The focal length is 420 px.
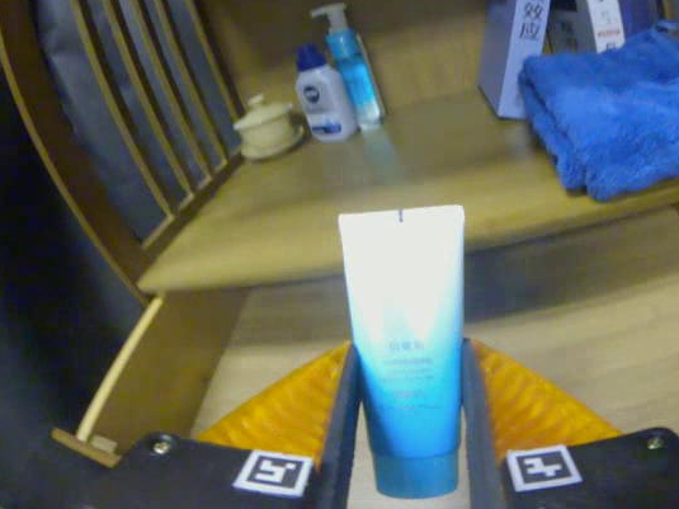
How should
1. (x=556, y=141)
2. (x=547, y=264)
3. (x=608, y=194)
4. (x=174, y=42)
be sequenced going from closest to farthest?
(x=608, y=194) → (x=556, y=141) → (x=547, y=264) → (x=174, y=42)

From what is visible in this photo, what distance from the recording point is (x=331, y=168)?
0.42m

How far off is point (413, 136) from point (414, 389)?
0.36m

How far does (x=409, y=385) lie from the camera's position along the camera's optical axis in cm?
12.3

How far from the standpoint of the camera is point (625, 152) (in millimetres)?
195

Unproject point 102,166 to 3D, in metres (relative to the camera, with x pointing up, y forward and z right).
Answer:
(0.157, 0.653, -0.439)

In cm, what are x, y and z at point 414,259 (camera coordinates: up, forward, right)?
(-0.2, 12.0, 2.2)

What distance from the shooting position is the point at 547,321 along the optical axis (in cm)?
30.7

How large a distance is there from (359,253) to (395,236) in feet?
0.04

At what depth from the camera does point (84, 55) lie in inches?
20.76

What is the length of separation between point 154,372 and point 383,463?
263 mm

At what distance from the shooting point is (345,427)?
98mm

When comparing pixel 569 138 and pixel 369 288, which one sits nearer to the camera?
pixel 369 288

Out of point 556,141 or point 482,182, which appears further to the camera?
point 482,182

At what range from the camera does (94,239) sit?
30.9 centimetres

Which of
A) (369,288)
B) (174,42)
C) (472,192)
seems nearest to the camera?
(369,288)

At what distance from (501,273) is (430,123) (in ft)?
0.69

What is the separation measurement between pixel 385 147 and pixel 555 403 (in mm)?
371

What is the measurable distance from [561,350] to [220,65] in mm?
571

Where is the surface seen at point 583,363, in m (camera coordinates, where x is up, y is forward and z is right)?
(-0.101, 0.261, 0.173)

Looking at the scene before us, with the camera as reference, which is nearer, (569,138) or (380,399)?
(380,399)

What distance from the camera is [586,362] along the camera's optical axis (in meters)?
0.26

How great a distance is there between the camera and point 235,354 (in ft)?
1.35
